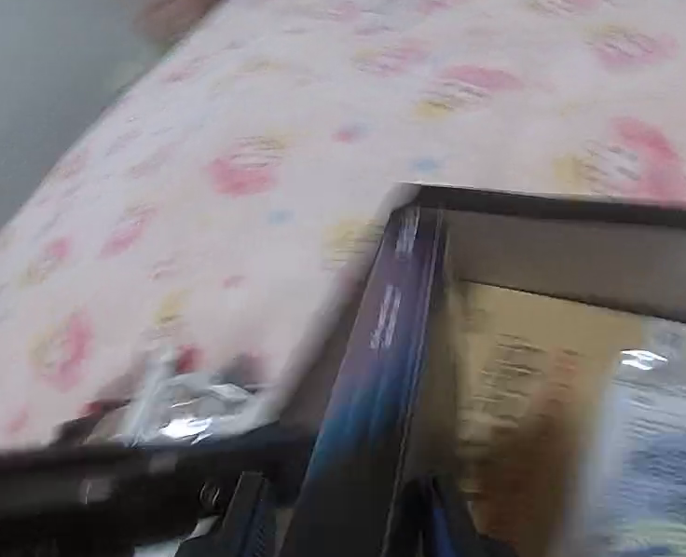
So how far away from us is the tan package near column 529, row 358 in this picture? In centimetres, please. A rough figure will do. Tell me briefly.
Approximately 28 cm.
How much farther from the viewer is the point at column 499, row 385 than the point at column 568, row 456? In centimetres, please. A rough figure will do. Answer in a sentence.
That's about 4 cm.
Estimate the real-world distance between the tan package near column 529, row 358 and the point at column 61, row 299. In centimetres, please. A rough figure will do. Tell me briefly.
Close to 52 cm.
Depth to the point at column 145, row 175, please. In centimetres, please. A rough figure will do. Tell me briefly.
70 cm or so.
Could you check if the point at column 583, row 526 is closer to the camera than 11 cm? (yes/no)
No
